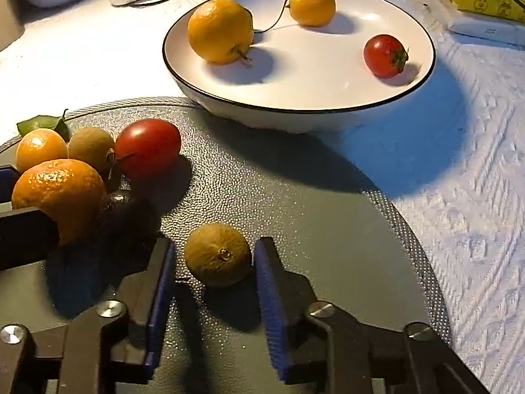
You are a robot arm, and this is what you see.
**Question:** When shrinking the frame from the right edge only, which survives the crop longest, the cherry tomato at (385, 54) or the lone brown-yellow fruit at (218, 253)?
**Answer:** the lone brown-yellow fruit

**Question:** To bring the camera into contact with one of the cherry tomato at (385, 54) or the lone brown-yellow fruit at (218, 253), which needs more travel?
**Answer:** the cherry tomato

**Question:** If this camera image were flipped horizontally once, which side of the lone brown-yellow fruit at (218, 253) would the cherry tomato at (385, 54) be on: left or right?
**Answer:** left

